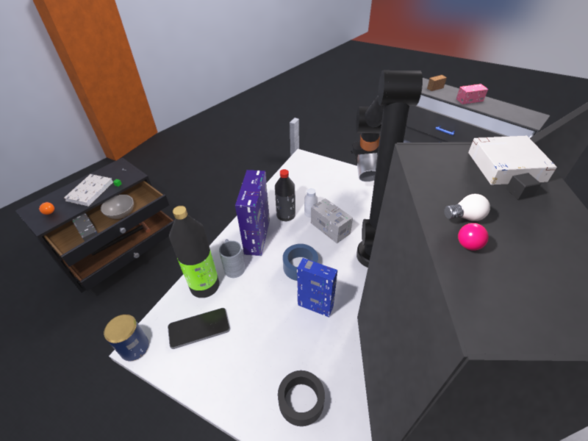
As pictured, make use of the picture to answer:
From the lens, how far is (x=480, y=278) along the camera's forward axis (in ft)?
1.305

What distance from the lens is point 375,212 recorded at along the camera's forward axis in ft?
3.251

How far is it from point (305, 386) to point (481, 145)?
65.6 cm

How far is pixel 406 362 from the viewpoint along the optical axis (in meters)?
0.523

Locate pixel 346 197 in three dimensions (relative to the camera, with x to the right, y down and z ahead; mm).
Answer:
(197, -87, 1335)

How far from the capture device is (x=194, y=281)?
97.5 cm

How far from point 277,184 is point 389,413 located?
2.425 feet

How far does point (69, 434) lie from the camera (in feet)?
5.124

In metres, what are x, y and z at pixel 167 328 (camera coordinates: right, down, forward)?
(-0.340, 0.291, 0.963)

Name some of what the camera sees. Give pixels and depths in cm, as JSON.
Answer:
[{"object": "mug", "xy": [234, 262], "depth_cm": 103.4}, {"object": "cube", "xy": [523, 186], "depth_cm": 47.2}, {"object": "bottle", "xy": [309, 201], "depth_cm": 121.0}]

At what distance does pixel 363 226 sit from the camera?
105.9 centimetres

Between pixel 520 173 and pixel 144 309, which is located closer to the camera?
pixel 520 173

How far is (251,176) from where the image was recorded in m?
1.081

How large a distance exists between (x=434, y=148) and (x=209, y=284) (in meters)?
0.701

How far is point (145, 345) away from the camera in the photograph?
91.3cm

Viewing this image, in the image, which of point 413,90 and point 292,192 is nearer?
point 413,90

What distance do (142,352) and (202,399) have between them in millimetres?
201

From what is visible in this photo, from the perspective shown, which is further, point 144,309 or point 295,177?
point 144,309
